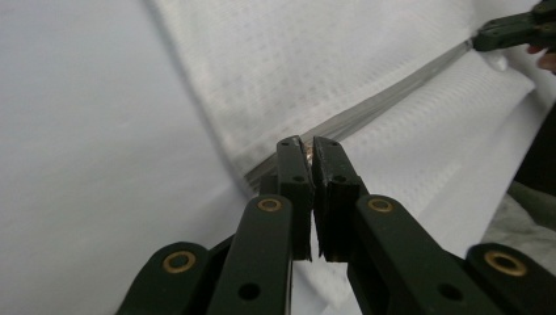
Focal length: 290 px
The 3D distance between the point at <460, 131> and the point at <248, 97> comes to 19.2 cm.
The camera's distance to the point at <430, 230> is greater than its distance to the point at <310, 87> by 5.5 cm.
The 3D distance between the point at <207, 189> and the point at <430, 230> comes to 17.2 cm.
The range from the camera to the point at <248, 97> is 13.6 cm.
